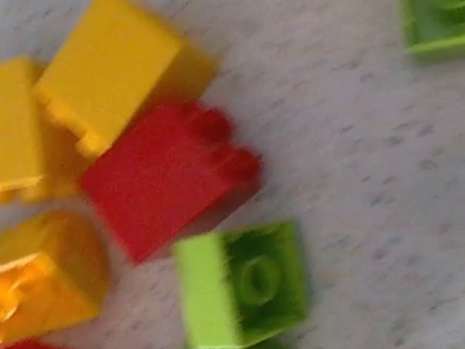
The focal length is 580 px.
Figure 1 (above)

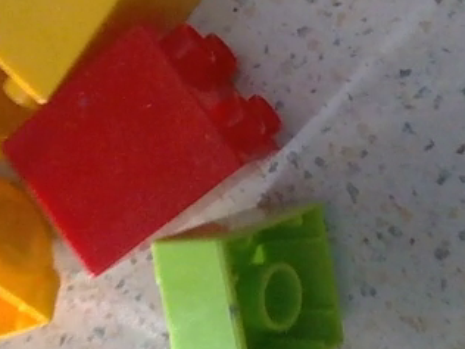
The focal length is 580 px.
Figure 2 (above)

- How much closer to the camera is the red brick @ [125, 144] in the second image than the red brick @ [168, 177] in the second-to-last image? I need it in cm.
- 5.6 cm
